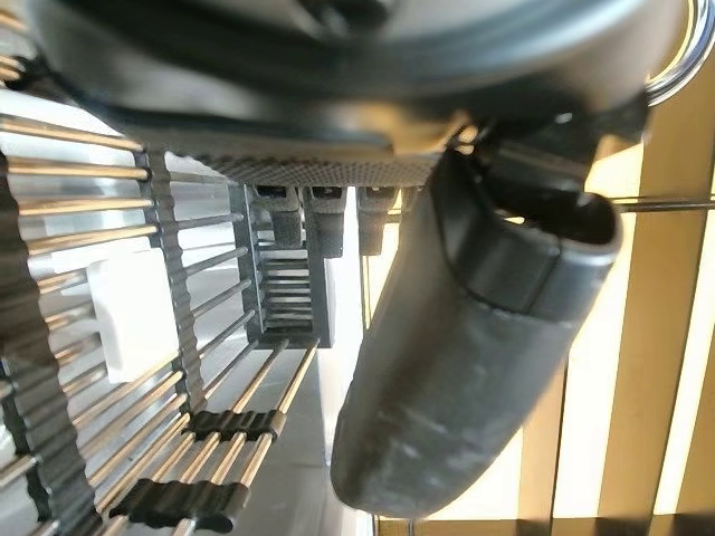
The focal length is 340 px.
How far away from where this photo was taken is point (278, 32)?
4.1cm

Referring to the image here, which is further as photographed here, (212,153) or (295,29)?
(212,153)

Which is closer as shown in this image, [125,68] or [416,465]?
[125,68]

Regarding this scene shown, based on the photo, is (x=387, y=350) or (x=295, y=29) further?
(x=387, y=350)

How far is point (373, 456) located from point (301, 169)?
0.212 feet

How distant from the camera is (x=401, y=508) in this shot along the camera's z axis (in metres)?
0.074

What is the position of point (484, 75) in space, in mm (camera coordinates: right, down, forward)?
(14, -27, 44)

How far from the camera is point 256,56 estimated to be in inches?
1.70

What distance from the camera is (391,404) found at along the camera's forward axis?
6.4cm

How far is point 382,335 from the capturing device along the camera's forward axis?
64mm

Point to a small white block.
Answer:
(134, 314)

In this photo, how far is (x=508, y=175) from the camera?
55mm

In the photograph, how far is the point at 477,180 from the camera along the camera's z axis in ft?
0.174

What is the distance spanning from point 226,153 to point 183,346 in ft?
0.697

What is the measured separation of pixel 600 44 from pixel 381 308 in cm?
5.0

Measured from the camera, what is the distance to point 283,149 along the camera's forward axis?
0.203ft

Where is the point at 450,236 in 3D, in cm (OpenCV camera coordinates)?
(1.2, -0.7, 5.1)
